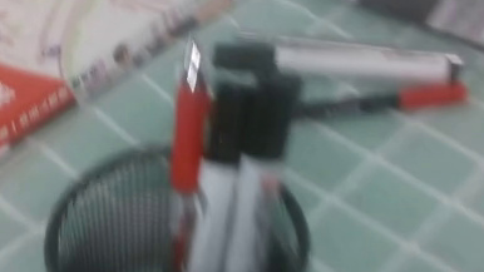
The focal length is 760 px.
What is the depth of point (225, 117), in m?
0.254
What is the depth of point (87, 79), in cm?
47.1
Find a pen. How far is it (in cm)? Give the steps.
Position in the image: (248, 55)
Opposite edges: (215, 53), (460, 68)
Apparent size = sqrt((460 - 215)^2 + (68 - 53)^2) = 245 px
Actual size ≈ 15.5 cm
Depth = focal length * actual size / apparent size = 760 * 15.5 / 245 = 48.1 cm
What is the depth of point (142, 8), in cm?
51.8
